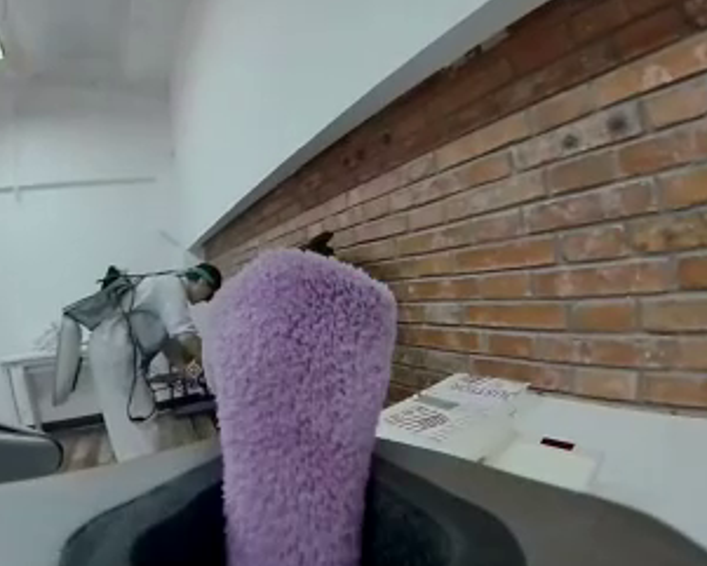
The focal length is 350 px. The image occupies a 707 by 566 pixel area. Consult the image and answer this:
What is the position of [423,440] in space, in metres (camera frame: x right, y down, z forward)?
(0.110, 0.239, 0.524)

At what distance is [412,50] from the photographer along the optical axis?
0.603 metres

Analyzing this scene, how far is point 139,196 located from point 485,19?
10.265 ft

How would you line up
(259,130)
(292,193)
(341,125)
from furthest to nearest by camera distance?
(292,193) → (259,130) → (341,125)

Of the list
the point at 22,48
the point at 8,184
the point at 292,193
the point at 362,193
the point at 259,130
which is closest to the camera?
the point at 362,193

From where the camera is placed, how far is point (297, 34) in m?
0.922

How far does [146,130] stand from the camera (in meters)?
2.784

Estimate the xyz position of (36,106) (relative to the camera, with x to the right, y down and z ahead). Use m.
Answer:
(-2.778, -1.555, 2.170)

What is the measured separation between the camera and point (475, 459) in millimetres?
366

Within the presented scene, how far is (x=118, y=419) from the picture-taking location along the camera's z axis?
4.579 feet

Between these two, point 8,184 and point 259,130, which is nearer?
point 259,130

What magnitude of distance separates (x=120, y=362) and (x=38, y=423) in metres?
1.926

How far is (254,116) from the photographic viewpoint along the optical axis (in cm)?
125.8

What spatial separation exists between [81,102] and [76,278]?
5.398ft

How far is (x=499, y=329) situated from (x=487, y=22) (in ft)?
1.919

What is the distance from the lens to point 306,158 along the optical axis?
1.140m

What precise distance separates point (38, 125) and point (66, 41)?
2.707ft

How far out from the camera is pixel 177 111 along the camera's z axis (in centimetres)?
266.2

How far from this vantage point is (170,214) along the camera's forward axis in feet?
9.587

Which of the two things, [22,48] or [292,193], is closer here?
[292,193]

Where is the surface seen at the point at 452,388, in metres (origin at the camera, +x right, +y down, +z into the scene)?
(0.197, 0.209, 0.695)

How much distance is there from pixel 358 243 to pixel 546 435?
2.400 feet

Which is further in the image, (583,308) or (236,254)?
(236,254)
